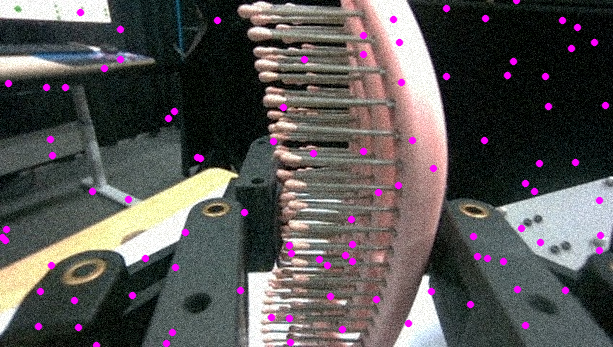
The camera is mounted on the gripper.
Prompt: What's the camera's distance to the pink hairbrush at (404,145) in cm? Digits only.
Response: 6.9

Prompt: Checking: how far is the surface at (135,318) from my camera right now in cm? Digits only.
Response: 6.1

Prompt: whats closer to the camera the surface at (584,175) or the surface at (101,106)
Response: surface at (584,175)

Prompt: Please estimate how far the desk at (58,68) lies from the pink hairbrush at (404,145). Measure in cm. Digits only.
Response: 126.8

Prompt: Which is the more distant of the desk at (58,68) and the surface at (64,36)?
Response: surface at (64,36)

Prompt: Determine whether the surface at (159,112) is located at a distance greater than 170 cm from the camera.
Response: Yep.

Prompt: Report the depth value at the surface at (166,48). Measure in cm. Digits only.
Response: 230.2

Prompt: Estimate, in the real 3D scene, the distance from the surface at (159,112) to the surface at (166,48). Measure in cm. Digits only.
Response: 47.0

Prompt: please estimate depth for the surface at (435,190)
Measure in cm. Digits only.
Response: 6.9

